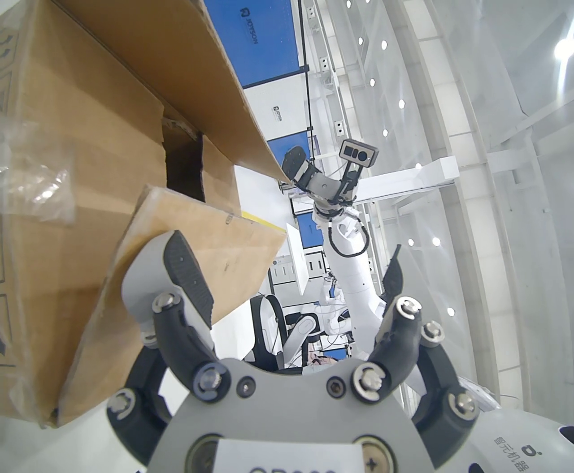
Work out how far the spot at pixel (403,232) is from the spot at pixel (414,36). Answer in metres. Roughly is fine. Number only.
7.36
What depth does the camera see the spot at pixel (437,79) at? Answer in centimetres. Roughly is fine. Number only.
682
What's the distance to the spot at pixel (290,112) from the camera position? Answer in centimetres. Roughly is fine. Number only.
342
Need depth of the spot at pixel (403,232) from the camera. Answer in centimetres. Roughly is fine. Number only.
965
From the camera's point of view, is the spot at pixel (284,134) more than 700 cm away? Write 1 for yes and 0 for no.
0
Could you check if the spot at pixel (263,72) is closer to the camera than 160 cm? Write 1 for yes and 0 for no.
0
